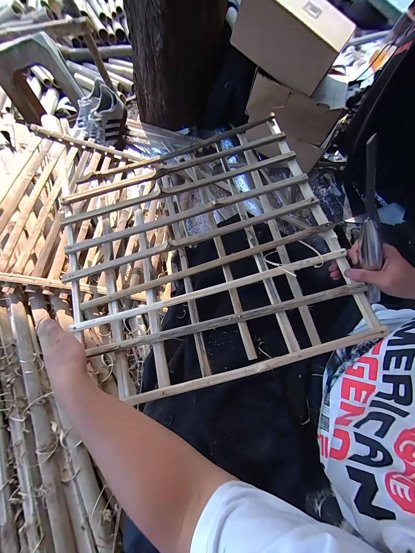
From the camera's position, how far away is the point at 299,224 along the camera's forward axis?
641 millimetres

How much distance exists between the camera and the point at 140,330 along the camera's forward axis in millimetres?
498

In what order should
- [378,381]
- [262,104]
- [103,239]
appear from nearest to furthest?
[378,381] < [103,239] < [262,104]

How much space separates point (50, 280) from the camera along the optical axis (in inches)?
18.29

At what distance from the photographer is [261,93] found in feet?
1.780

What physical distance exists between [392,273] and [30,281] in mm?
728

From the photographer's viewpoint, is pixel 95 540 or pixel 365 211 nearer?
pixel 95 540

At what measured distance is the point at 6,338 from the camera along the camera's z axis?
43.0cm

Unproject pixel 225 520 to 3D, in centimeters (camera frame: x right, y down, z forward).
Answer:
(1.6, 21.9, 17.1)

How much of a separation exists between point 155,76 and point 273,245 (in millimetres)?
702

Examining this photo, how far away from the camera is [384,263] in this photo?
309mm

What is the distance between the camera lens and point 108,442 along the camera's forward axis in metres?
0.233

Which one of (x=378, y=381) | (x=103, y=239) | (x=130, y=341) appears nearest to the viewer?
(x=378, y=381)

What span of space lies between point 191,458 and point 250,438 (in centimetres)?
12.5

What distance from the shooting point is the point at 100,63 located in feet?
4.110

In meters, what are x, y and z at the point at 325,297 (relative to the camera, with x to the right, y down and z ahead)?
(0.201, 0.036, 0.325)

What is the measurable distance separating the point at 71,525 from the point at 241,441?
15.27 inches

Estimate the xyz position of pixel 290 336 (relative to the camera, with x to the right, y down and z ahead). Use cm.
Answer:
(14.1, 10.2, 32.3)

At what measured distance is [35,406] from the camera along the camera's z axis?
1.331ft

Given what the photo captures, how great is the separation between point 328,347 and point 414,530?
192 mm

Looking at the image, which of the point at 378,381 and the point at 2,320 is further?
the point at 2,320

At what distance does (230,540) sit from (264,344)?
304 mm

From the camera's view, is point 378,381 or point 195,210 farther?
point 195,210
